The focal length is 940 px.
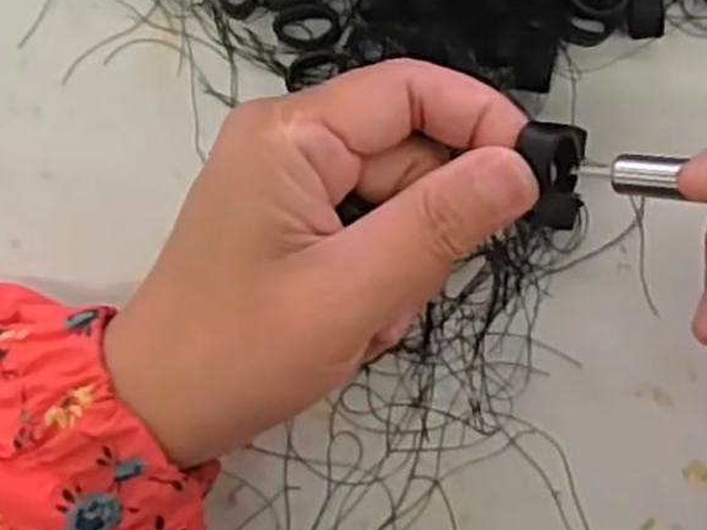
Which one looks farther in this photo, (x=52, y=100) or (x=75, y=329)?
(x=52, y=100)

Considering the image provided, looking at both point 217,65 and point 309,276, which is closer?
point 309,276

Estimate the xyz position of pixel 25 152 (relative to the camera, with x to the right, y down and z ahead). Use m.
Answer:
(-0.113, -0.039, 0.318)

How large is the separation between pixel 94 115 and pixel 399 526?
0.168 metres

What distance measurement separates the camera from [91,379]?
0.759 ft

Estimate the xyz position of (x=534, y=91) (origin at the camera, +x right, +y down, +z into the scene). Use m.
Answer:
(0.058, -0.056, 0.298)

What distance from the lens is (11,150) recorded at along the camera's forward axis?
1.046 ft

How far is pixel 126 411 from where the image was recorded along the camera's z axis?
229 millimetres

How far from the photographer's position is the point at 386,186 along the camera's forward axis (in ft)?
0.804

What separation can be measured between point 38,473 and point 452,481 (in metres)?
0.132

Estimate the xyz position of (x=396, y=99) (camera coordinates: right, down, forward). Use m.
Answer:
(0.011, -0.041, 0.231)

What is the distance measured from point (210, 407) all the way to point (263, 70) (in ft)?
0.435

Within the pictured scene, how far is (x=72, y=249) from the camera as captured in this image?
1.039ft

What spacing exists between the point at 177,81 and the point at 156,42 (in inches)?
0.62

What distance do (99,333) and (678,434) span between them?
0.179 m

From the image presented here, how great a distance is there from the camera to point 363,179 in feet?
0.802

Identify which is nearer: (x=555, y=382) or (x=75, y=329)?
(x=75, y=329)

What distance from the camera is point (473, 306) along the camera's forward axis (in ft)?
1.000

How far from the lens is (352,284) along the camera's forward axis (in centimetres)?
22.5

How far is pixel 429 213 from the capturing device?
0.752 feet

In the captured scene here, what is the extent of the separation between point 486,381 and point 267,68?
0.125 metres
